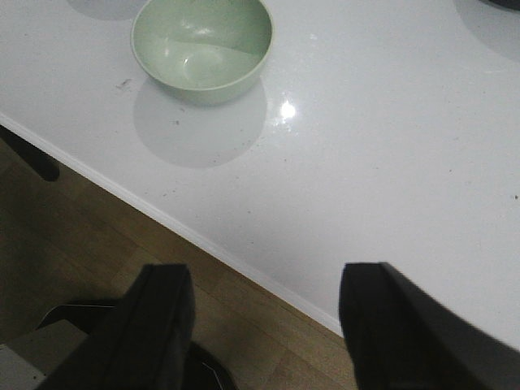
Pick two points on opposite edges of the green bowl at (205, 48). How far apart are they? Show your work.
True size ≈ 12.6 cm
Edges: (133, 52), (267, 52)
Size in pixels = 267 - 133 = 134 px
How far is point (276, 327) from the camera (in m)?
1.08
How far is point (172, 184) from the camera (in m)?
0.38
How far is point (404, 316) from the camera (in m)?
0.09
